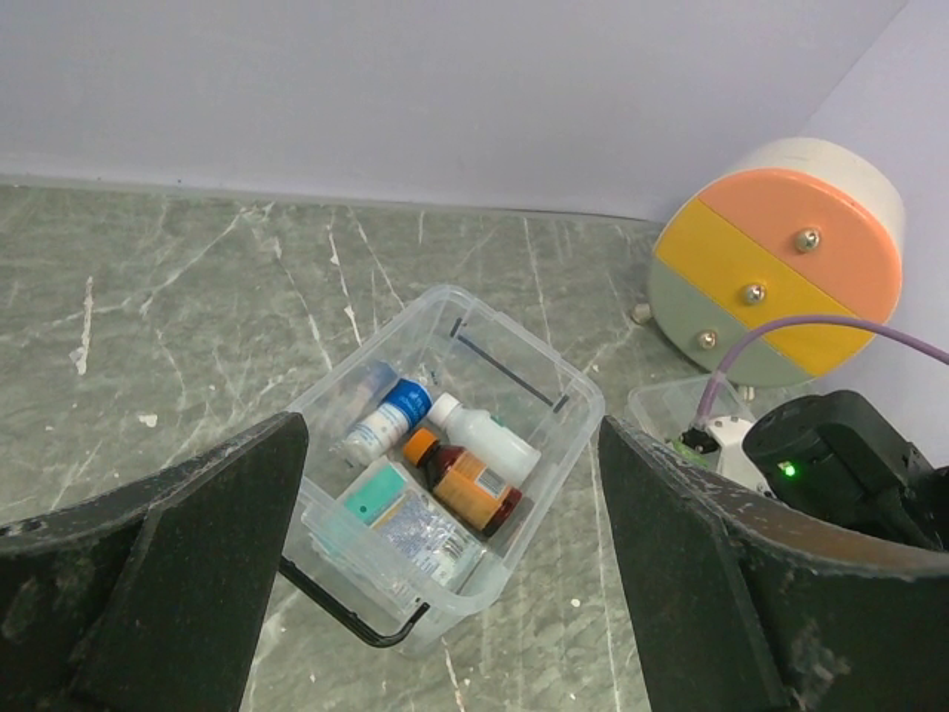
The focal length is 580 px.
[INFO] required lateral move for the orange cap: Left.
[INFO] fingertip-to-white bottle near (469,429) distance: 34 cm.
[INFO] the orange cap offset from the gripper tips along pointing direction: 17 cm.
